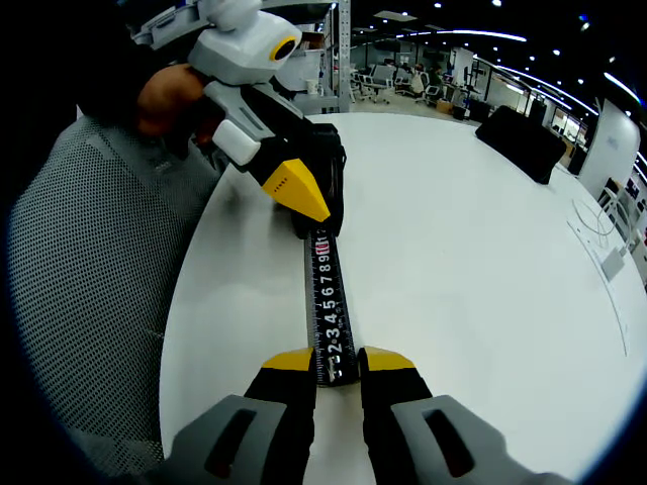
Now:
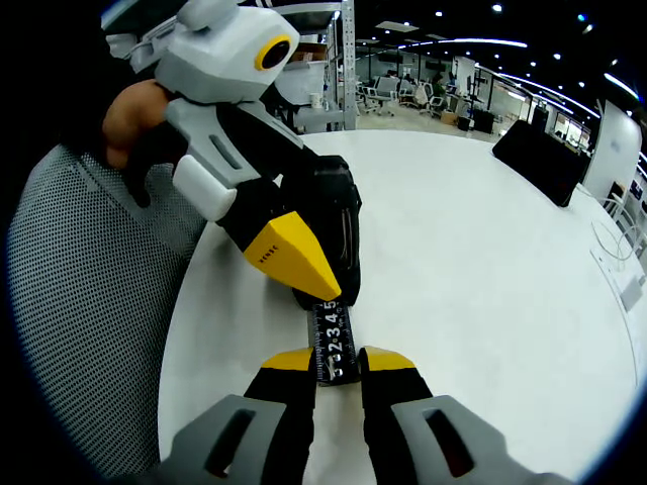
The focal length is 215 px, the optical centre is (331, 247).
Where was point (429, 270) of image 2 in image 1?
[403, 215]
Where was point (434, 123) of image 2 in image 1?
[429, 112]
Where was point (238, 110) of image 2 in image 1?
[253, 89]
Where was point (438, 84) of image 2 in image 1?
[435, 73]
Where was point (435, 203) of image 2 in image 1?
[413, 170]
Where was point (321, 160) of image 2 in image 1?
[317, 126]
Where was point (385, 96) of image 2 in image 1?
[381, 84]
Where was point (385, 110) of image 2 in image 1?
[381, 98]
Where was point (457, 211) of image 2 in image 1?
[432, 177]
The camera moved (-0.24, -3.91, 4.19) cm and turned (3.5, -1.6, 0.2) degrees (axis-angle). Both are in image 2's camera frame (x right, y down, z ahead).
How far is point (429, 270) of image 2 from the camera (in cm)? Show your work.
Match in image 1: (403, 215)
Lens distortion: too large to triangulate
Depth ≈ 16.7 cm
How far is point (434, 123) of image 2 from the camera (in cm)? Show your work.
Match in image 1: (429, 112)
Lens distortion: too large to triangulate
Depth ≈ 301.0 cm
